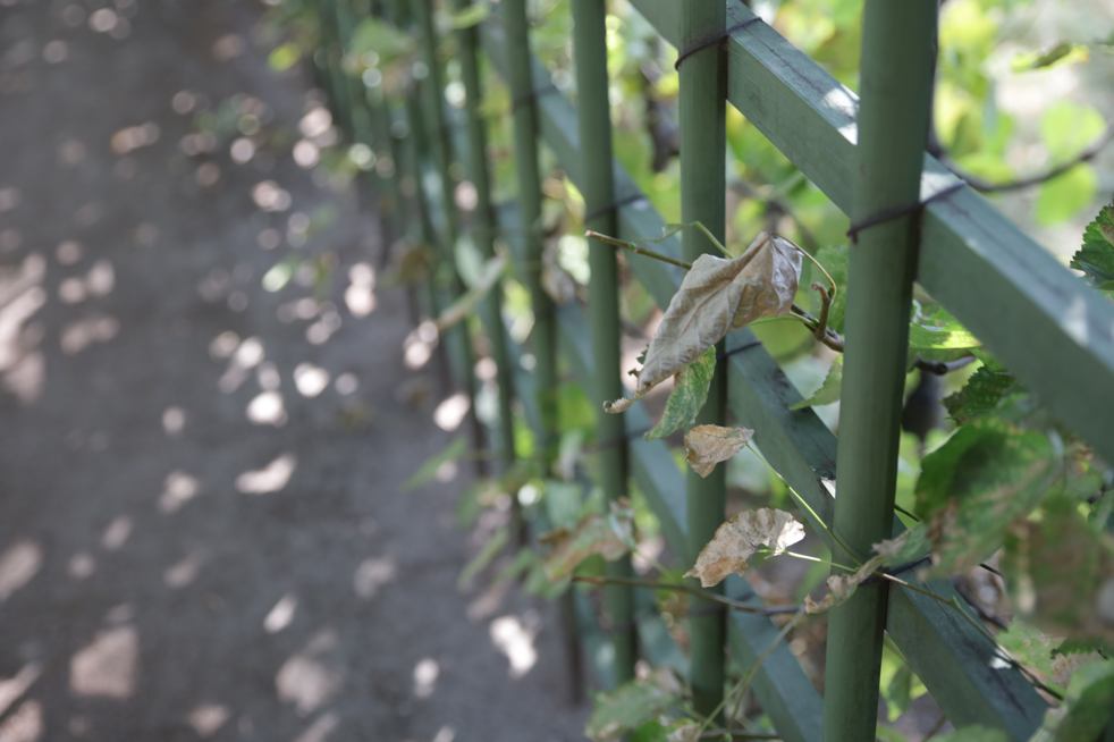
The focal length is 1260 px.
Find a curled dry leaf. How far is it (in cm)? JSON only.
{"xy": [719, 306], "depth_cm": 49.2}
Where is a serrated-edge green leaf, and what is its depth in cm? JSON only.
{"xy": [686, 396], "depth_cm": 53.0}
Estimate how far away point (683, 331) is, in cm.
49.7
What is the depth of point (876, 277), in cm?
46.6
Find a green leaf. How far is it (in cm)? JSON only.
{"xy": [980, 489], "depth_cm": 41.0}
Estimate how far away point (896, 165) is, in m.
0.443
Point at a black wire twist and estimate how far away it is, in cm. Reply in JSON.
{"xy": [712, 41], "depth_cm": 55.9}
